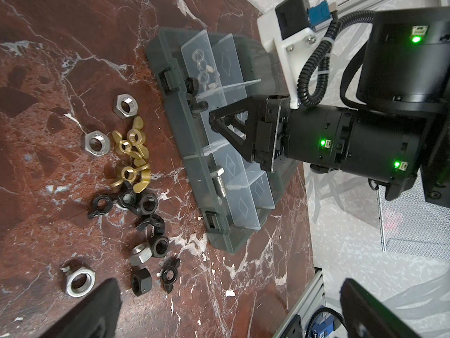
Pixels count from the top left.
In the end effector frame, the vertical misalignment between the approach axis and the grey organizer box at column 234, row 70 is 0.060m up.
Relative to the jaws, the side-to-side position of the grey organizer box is 0.009m right.
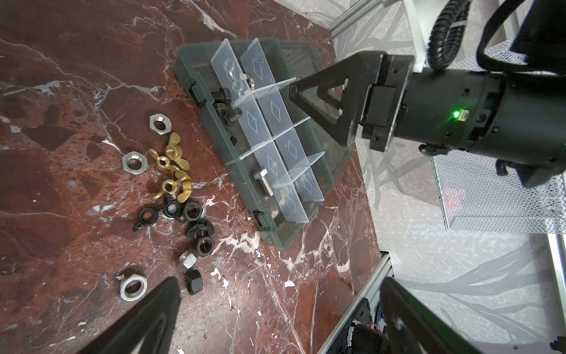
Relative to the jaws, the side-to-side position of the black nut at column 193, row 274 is 0.107m left.
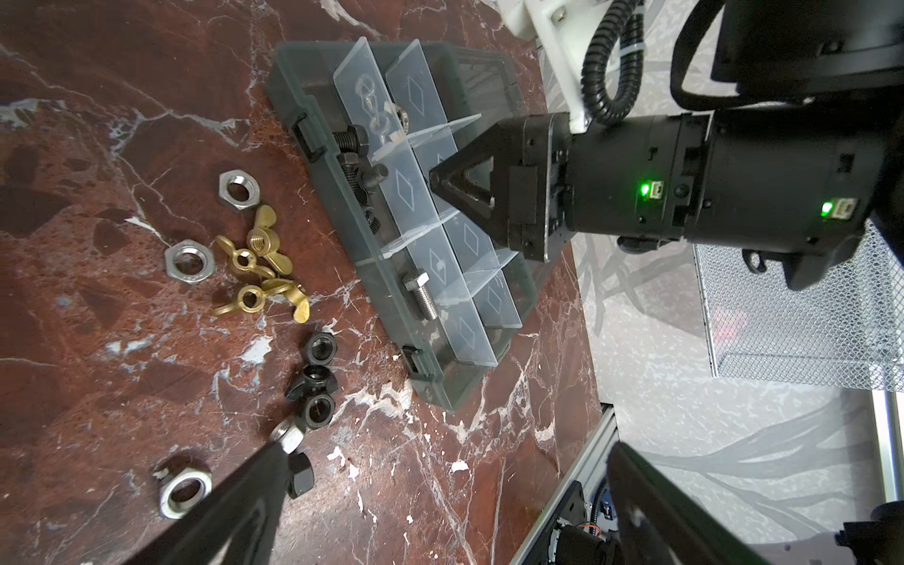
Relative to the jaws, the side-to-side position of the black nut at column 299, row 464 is 0.103m left.
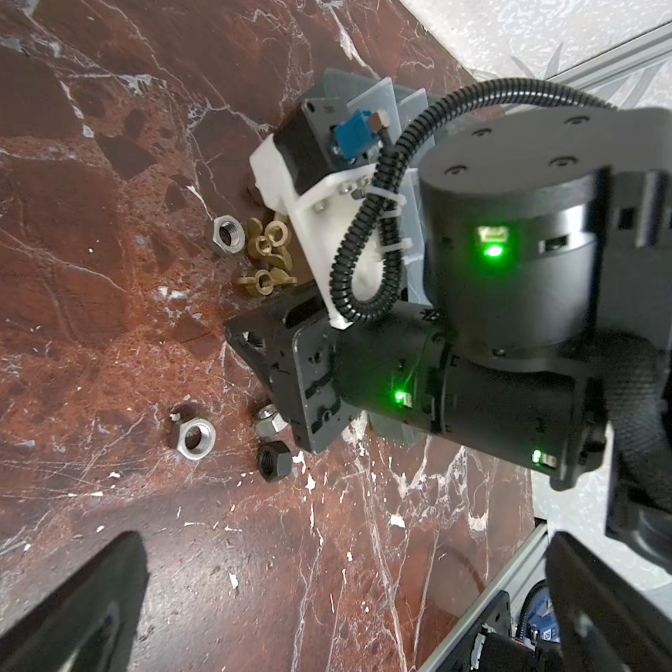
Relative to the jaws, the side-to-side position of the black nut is 0.048m left.
